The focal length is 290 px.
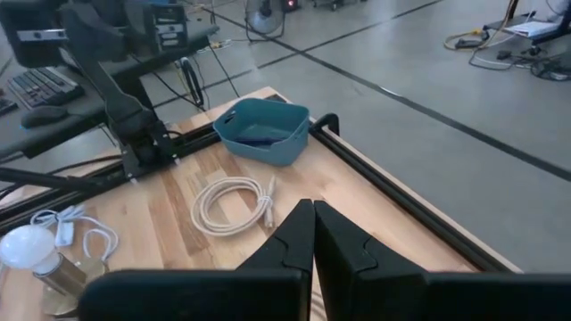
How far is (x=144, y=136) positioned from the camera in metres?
0.66

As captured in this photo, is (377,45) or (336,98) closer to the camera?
(336,98)

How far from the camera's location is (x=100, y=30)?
1.042 ft

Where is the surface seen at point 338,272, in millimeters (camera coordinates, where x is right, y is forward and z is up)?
(13, 72, -28)

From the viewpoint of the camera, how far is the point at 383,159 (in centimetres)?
189.8

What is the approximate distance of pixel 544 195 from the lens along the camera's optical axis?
4.950 ft

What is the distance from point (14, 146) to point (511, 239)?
1.92 meters

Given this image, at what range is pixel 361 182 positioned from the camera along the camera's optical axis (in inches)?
22.50

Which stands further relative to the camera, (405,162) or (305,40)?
(305,40)

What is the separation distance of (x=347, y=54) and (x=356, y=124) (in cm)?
141.5

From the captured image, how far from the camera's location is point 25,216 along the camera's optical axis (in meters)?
0.61

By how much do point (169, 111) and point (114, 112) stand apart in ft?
7.58

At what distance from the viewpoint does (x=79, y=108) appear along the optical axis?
857 mm

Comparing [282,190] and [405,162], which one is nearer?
[282,190]

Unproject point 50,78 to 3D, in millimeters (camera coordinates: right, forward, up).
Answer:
(-832, 1010, 292)

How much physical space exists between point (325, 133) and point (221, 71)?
3042 millimetres

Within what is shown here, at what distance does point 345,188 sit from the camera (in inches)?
22.27
